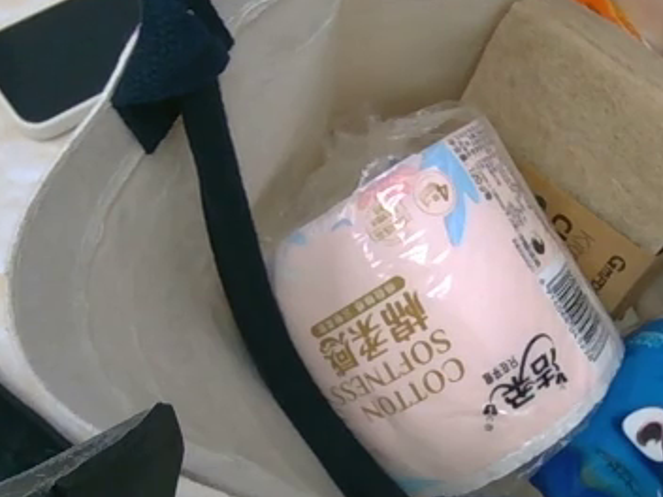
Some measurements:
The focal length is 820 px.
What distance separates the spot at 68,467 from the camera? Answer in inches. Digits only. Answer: 5
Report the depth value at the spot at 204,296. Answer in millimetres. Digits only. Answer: 264
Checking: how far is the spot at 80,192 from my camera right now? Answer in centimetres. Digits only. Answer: 20
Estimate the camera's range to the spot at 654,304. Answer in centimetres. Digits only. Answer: 36
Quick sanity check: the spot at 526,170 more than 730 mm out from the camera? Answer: No
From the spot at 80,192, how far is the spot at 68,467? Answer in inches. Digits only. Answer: 4
